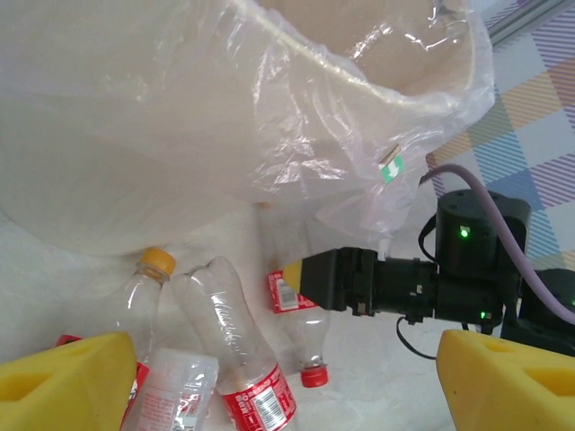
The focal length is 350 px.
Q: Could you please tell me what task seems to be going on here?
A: Robot arms appear to be picking up empty plastic bottles, probably to put them in the lined bin.
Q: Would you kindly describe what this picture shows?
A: The picture shows several clear plastic bottles, some with red labels, lying beside a large pale bin lined with a clear plastic bag, with a black robot arm on the right and yellow gripper fingers at the lower edges.
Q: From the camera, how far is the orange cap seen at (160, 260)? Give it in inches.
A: 12.0 in
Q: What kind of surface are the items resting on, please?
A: They are resting on a plain whitish surface, with a multicoloured checked pattern visible off to the right.
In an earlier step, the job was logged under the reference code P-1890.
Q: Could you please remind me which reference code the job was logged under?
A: Reference code P-1890.
